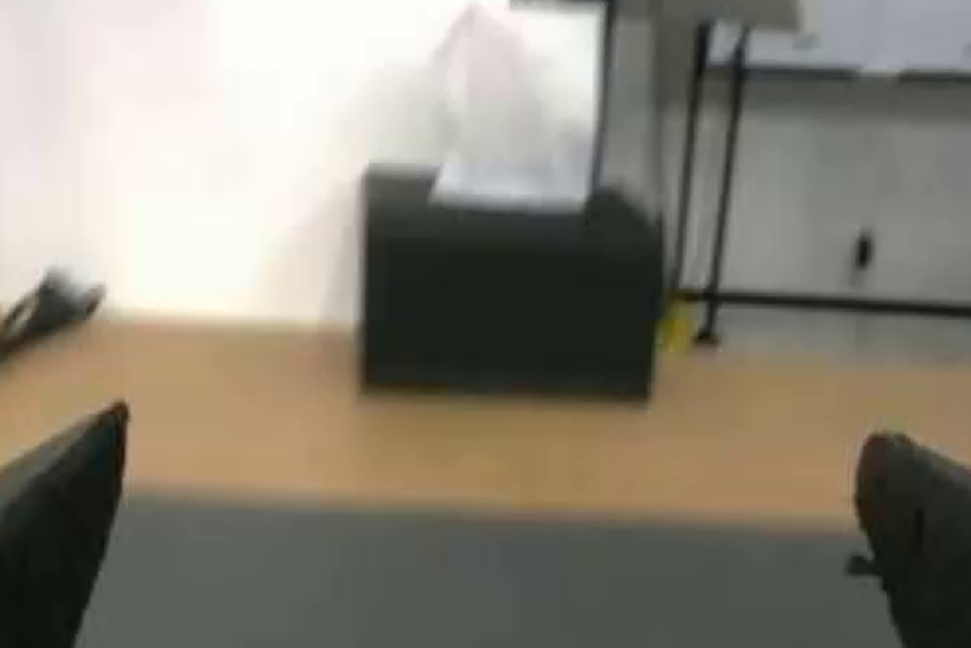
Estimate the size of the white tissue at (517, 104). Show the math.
Real size ~ 10.4 cm
Edge pixels: (445, 100), (600, 109)
Size in the image = sqrt((600 - 445)**2 + (109 - 100)**2) = 155 px
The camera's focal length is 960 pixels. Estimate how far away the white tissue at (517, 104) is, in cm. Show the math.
Distance = focal length * real size / size in the image = 960 * 10.4 / 155 = 64.4 cm
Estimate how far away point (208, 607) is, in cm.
42.7
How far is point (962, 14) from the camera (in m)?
2.716
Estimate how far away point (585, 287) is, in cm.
63.0
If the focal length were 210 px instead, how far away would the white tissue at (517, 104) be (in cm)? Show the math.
Distance = focal length * real size / size in the image = 210 * 10.4 / 155 = 14.1 cm
